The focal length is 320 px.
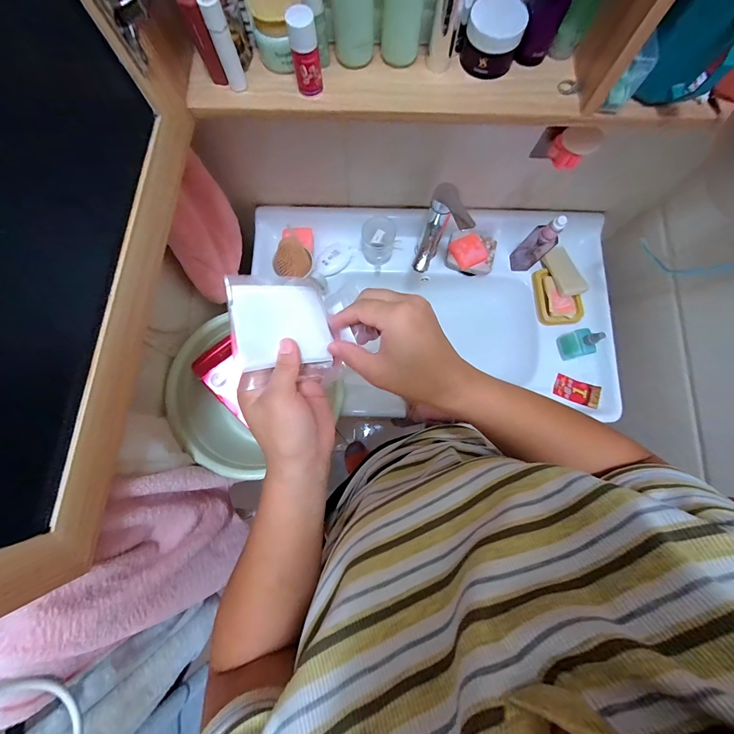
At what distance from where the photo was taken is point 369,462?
0.48 m

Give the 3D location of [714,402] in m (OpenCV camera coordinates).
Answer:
(0.619, 0.064, 0.562)

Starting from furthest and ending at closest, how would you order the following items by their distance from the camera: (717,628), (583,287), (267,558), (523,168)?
(583,287) > (523,168) > (267,558) > (717,628)

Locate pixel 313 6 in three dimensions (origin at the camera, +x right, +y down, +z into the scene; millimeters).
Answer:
(-58, -389, 340)

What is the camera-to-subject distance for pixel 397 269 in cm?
76.3

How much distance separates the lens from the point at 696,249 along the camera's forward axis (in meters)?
0.62

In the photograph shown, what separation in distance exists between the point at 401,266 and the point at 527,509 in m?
0.64

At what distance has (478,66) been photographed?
14.83 inches

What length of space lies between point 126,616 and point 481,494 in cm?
40.9

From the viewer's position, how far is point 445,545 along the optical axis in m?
0.22

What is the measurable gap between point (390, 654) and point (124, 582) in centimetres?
34.6

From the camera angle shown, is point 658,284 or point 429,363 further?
point 658,284

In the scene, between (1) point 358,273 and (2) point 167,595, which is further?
(1) point 358,273

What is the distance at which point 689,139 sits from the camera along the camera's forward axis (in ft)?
1.78

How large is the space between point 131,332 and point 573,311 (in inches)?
31.50

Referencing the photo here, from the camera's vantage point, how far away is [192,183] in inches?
19.10

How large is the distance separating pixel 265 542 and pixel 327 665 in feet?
0.38

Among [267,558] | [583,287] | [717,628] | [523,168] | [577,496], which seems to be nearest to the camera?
[717,628]

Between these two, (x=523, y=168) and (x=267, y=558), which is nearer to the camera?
(x=267, y=558)

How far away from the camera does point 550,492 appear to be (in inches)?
8.60

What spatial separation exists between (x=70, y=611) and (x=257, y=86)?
607mm

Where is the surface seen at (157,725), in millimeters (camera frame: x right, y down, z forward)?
(-281, 480, 422)

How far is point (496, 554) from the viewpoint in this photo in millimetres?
196
